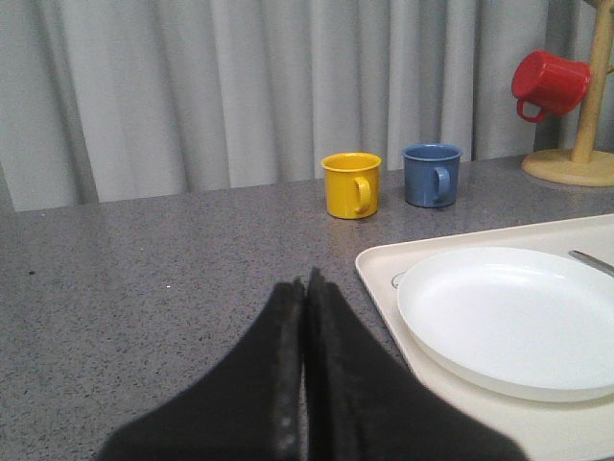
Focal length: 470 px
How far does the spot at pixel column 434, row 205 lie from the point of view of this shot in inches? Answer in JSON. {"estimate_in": 24.6}
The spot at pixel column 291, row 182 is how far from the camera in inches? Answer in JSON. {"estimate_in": 30.4}
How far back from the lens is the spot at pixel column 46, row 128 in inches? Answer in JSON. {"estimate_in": 26.9}
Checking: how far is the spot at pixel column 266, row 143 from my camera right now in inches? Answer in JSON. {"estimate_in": 29.3}
